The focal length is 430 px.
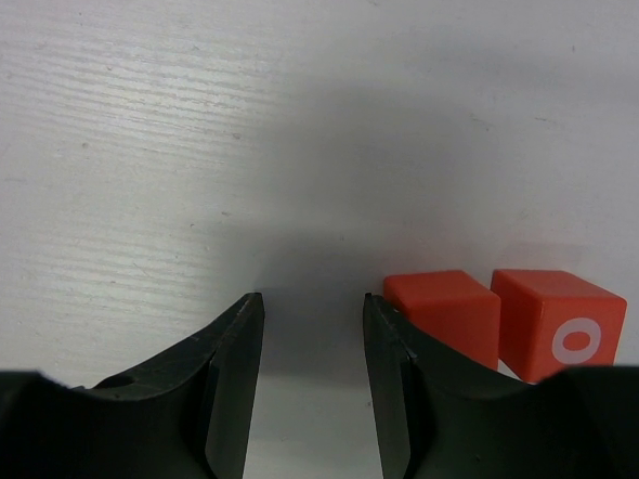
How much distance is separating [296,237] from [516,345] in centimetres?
8.1

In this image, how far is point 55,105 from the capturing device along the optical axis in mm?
130

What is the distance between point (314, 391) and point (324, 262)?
51 millimetres

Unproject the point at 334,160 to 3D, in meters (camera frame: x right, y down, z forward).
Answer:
(0.005, -0.026, 0.142)

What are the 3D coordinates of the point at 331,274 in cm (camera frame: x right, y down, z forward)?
(0.4, 1.2, 15.1)

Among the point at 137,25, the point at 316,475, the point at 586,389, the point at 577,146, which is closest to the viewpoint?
the point at 586,389

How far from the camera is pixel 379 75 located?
0.449 feet

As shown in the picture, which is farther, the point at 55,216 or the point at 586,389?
the point at 55,216

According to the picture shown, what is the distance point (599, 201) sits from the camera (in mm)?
153

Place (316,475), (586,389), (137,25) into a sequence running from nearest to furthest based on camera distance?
(586,389), (137,25), (316,475)

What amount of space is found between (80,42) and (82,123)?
0.023 metres

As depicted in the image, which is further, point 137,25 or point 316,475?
point 316,475

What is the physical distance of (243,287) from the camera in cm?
14.9

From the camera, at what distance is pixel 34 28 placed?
12.5 cm

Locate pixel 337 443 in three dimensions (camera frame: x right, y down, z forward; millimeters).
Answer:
(7, 81, 167)

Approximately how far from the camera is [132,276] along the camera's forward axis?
0.144 meters

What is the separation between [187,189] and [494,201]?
10.5cm

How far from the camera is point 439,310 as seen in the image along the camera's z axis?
129 mm

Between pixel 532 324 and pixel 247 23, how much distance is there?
12.7 cm

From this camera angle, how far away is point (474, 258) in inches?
6.07

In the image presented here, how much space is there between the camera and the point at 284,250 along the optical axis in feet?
0.483

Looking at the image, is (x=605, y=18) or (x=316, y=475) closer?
(x=605, y=18)

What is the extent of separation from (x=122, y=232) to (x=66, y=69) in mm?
52
